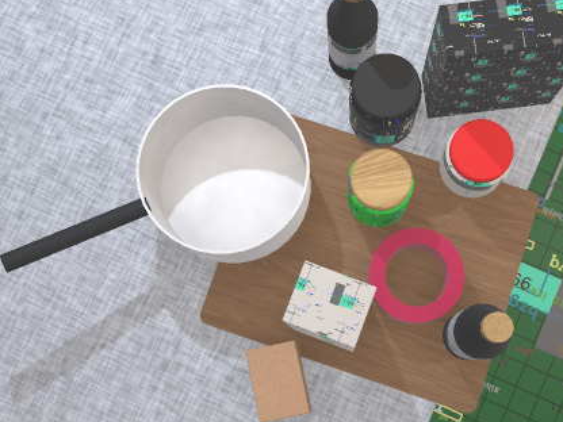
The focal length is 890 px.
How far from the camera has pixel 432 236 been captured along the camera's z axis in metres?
1.069

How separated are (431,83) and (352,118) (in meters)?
0.104

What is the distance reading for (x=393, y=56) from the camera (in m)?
1.028

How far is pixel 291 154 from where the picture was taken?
1144 mm

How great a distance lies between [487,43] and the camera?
91.9cm

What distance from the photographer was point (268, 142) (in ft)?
3.769

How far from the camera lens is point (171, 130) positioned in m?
1.108

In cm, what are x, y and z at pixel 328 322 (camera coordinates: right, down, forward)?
(4.7, 11.1, 88.7)

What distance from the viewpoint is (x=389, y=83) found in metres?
1.023

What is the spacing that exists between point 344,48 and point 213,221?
0.898 ft

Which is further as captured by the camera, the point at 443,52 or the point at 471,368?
the point at 471,368

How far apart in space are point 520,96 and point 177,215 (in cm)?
45.3

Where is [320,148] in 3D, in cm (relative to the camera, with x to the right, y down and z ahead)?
(5.0, -8.1, 114.7)

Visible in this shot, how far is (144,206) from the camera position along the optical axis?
3.384 ft

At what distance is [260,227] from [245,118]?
5.70 inches

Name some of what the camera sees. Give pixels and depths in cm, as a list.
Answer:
- jar [383, 99]: 102.0 cm
- box [506, 52]: 92.2 cm
- bottle [478, 332]: 89.8 cm
